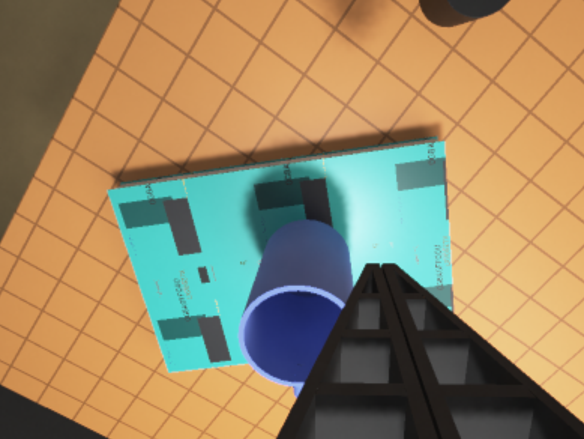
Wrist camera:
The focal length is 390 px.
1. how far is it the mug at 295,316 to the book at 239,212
About 8.5 centimeters.
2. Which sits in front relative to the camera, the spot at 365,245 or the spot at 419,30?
The spot at 419,30.
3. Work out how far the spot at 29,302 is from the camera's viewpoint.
About 36.1 centimeters.
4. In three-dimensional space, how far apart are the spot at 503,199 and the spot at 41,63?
About 130.9 centimeters.
